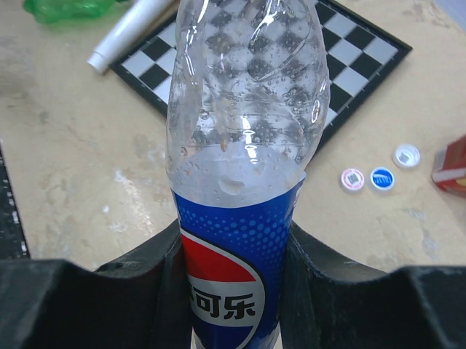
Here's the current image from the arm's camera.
What's the as-the-crow-flies distance from the white tube at (144, 11) to the bottle at (250, 91) (mm)? A rough figure will do. Answer: 457 mm
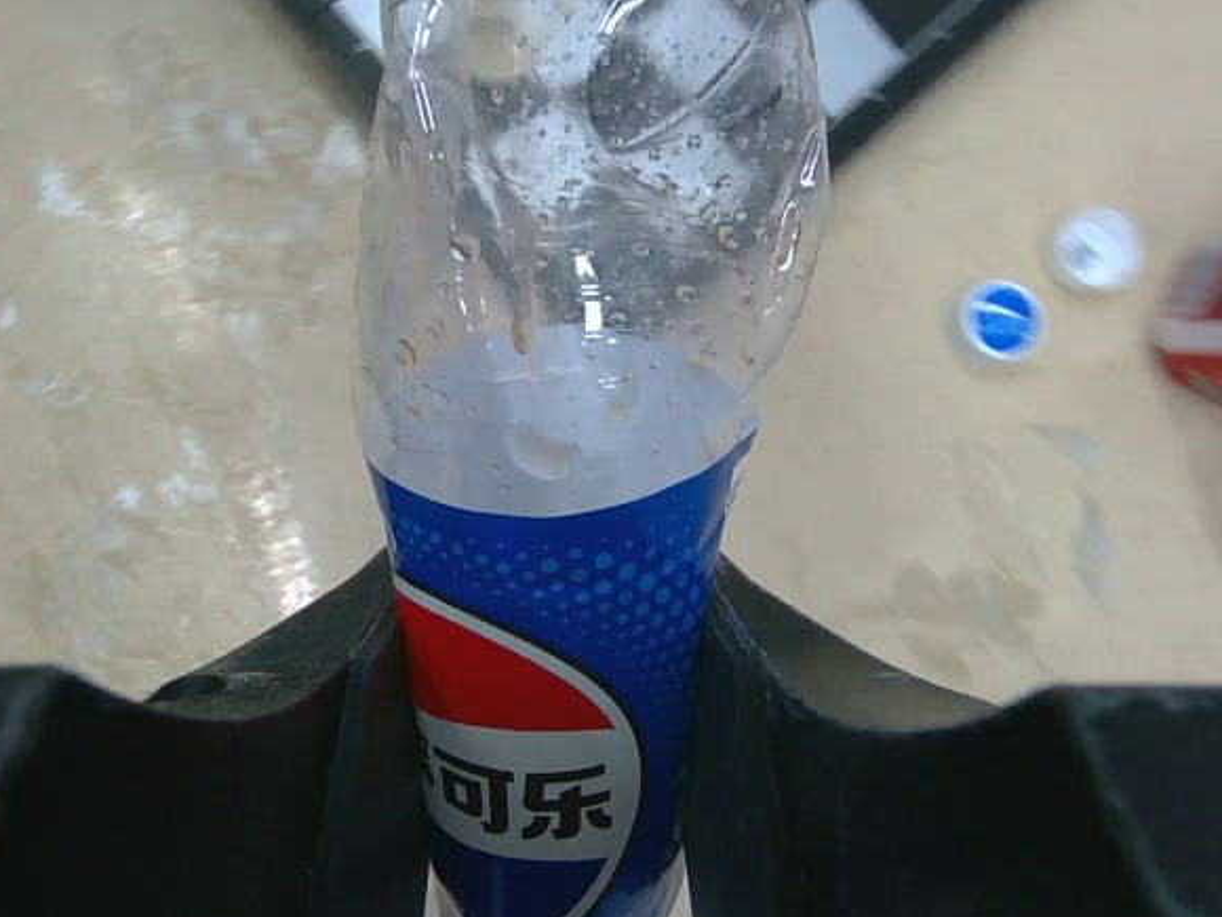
What's the as-the-crow-flies distance from the bottle at (593, 218) to the white cap at (1098, 245) (mm)? A rough figure will do. Answer: 311 mm
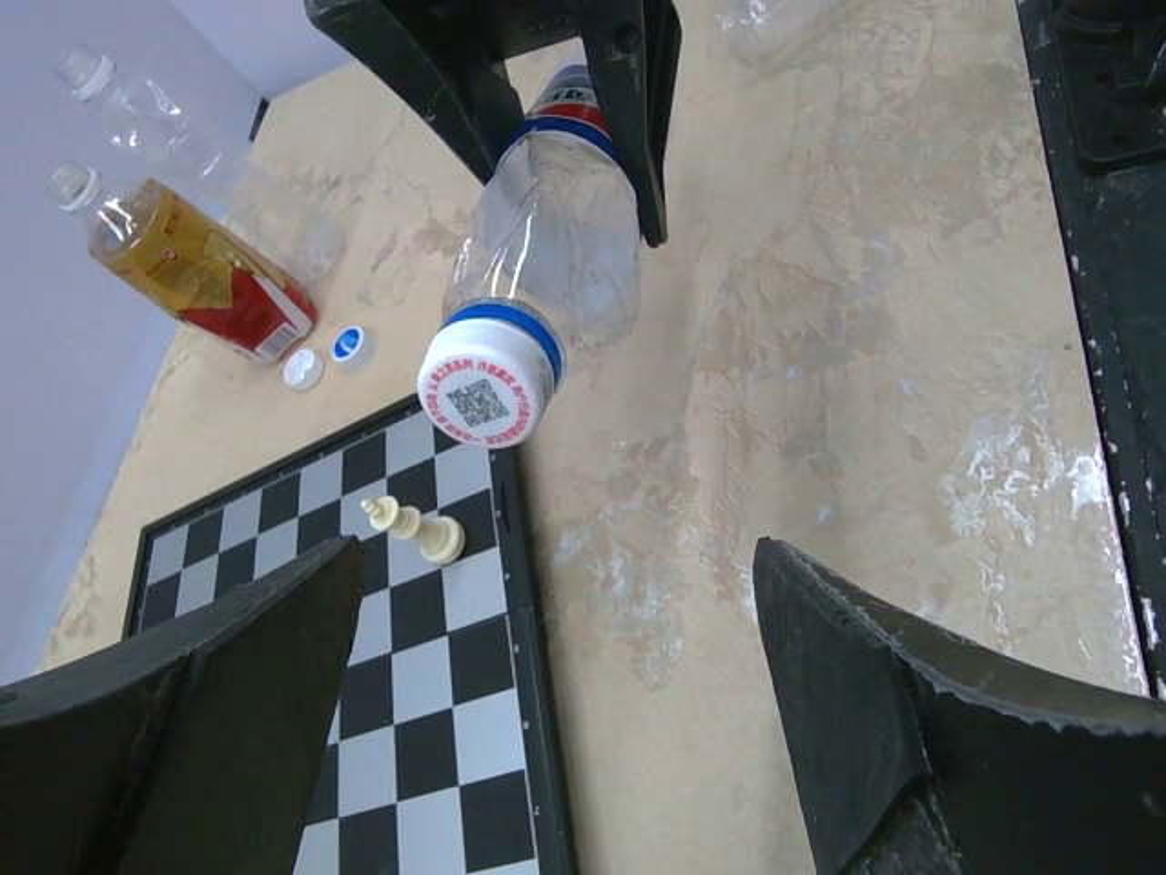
What's the as-the-crow-flies distance from the chessboard at (443, 770) to the white cap at (487, 374) (mm)? A rough figure will do. Answer: 243 mm
